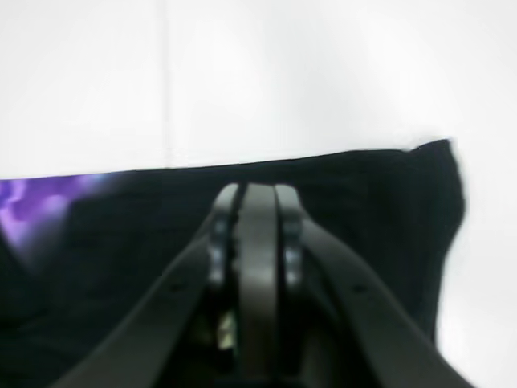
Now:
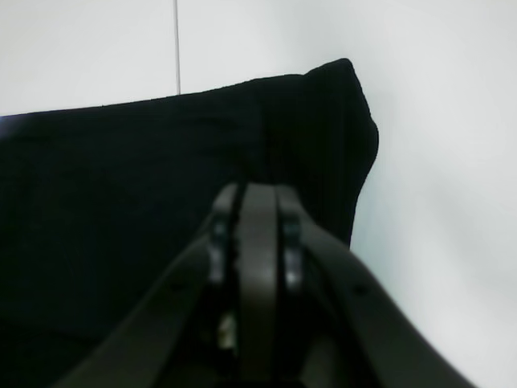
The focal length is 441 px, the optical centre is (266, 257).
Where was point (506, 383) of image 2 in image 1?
out of view
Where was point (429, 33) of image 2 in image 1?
[395, 104]
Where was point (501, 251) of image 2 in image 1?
[462, 299]
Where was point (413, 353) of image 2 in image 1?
on the gripper
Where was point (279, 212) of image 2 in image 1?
on the gripper
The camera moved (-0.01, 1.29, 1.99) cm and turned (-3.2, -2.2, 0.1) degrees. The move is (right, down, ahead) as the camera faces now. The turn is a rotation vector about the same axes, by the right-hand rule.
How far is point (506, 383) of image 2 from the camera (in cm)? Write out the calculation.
Match in image 1: out of view, so can't triangulate
Depth by eye ~ 22.7 cm
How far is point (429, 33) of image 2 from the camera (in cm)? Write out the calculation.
Match in image 1: (395, 104)
Lens distortion: small
With the camera's turn undone = (395, 104) rotated by (3.2, 2.2, -0.1) degrees = (416, 73)
Shift in y = 73 - 33 = 40 px
Pixels from centre = 73 - 257 = -184 px
Depth = (focal length * move down - pixels from centre * move ahead) / shift = (441 * 1.29 - (-184) * 1.99) / 40 = (568.89 - (-366.16)) / 40 = 935.05 / 40 = 23.4 cm
